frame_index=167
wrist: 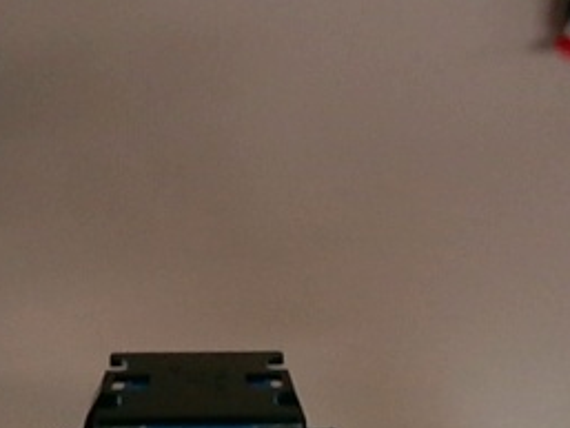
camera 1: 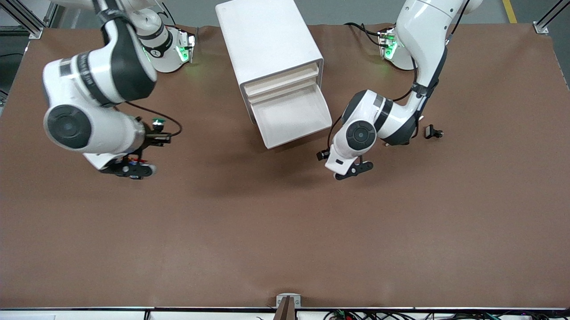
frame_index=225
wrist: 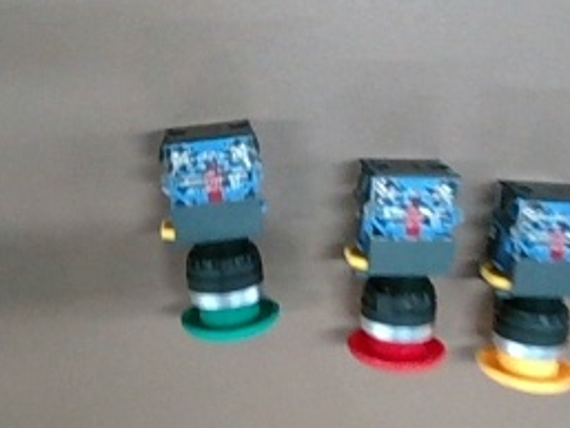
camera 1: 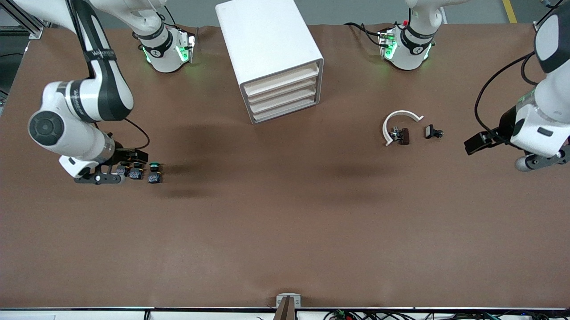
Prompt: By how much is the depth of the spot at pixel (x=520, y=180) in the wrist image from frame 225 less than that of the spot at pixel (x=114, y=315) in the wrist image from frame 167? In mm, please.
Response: 169 mm

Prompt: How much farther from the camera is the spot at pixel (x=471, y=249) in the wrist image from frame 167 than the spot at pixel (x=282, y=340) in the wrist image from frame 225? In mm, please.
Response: 164 mm

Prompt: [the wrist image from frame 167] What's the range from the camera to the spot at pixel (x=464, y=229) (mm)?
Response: about 507 mm

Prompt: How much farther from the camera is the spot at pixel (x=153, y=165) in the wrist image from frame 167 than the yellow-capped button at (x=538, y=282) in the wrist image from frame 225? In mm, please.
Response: 136 mm

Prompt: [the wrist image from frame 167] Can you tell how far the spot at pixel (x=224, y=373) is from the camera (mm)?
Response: about 157 mm

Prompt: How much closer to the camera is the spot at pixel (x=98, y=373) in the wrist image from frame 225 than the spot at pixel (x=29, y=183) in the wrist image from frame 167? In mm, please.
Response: 107 mm

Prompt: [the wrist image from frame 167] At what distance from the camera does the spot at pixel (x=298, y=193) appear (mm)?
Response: about 480 mm

